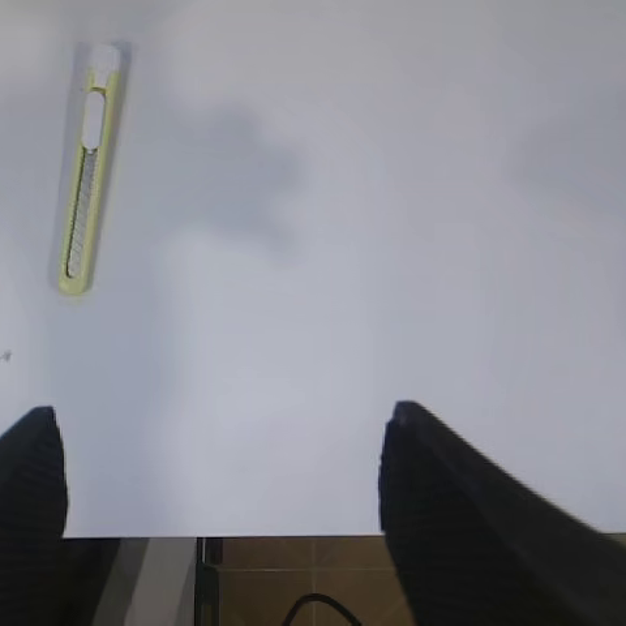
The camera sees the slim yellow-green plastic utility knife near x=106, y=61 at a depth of 32.0 cm.
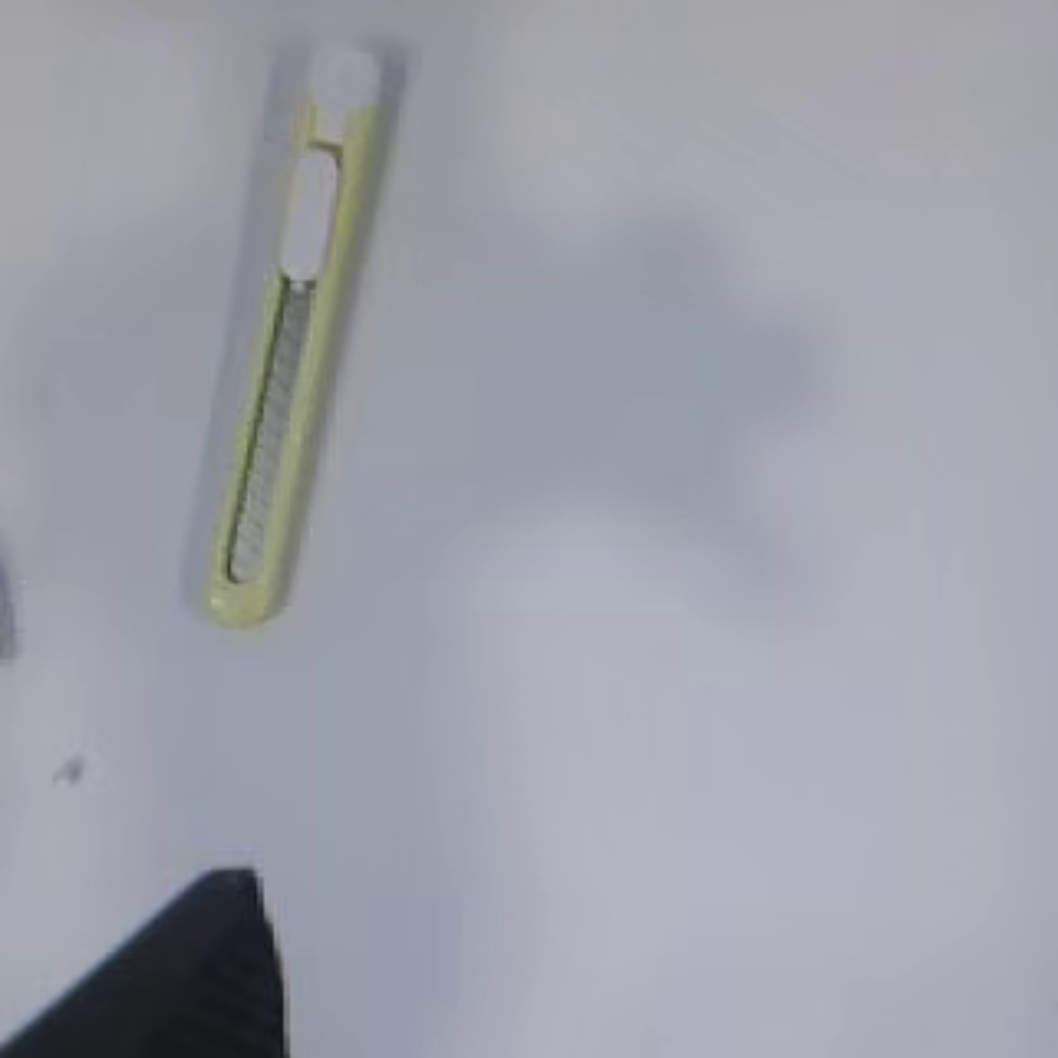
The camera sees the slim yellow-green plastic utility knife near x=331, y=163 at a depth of 34.4 cm.
